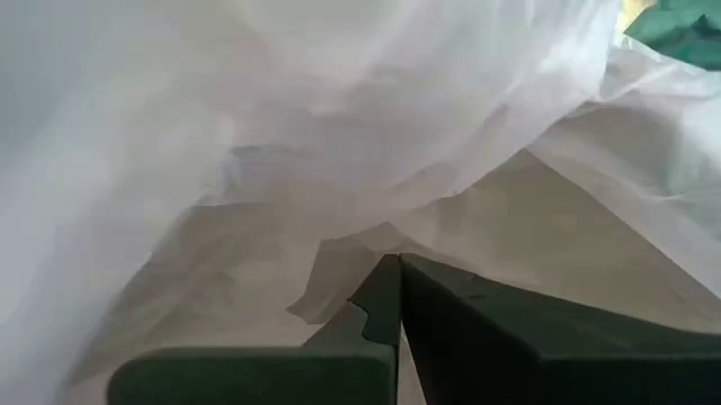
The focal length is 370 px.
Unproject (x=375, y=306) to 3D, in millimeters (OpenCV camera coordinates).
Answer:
(3, 20, 72)

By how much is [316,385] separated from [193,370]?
0.040 feet

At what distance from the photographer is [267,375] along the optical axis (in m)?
0.036

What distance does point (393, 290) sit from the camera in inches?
3.20

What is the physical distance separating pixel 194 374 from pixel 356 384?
0.053 feet

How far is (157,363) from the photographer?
36 millimetres

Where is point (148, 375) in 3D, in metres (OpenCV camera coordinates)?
(-0.021, 0.017, 0.036)

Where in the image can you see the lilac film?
(338,281)

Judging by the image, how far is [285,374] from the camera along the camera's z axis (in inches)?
1.40

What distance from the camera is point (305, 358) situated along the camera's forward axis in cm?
3.7

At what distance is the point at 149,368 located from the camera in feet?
0.118

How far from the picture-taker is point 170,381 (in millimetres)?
36

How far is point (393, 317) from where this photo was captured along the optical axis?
70mm
